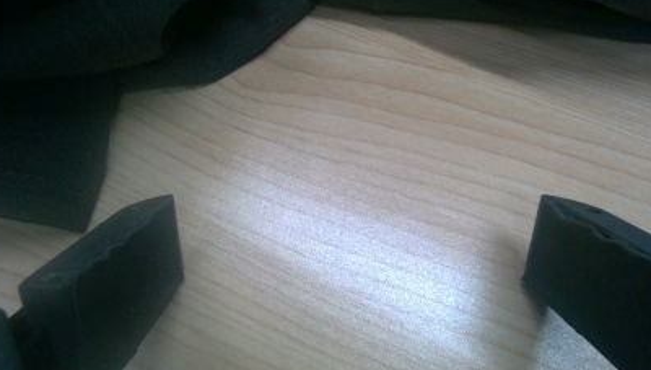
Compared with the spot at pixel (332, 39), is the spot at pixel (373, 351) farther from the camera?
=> no
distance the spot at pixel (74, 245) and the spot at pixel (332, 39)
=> 112 millimetres
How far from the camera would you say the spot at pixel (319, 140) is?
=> 118 millimetres
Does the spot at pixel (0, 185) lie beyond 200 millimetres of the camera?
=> no
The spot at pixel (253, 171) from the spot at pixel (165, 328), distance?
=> 50 millimetres
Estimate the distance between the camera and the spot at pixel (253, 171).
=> 113 millimetres
